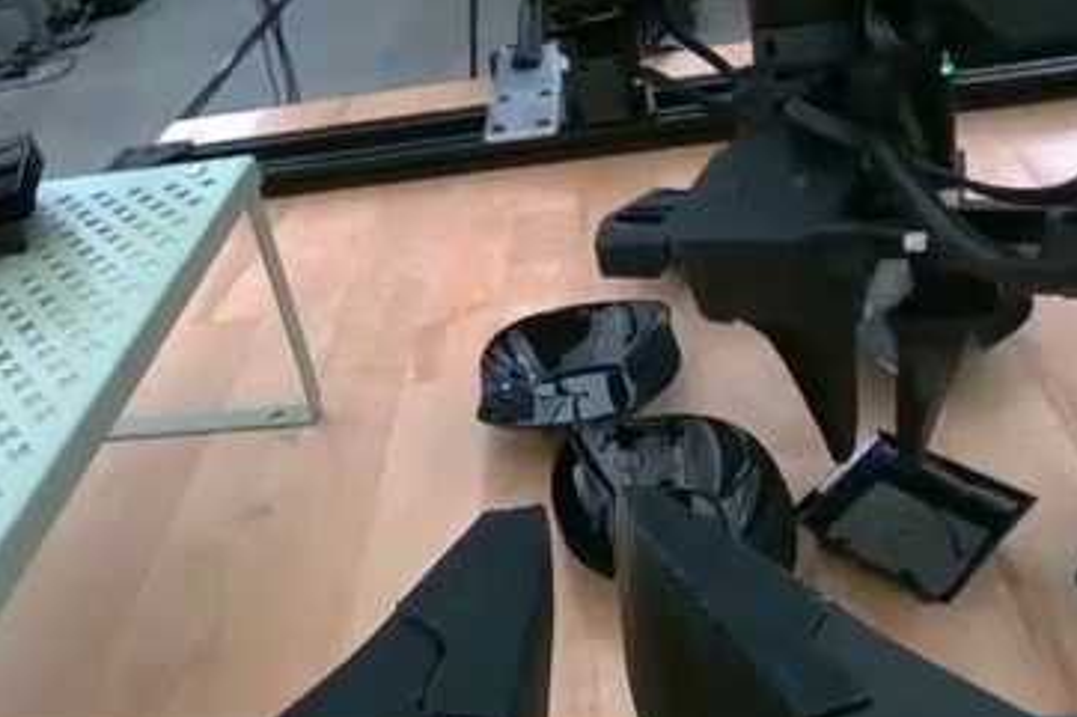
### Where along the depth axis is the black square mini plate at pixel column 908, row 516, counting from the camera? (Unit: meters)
Depth: 0.347 meters.

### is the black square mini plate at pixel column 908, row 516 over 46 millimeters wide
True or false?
true

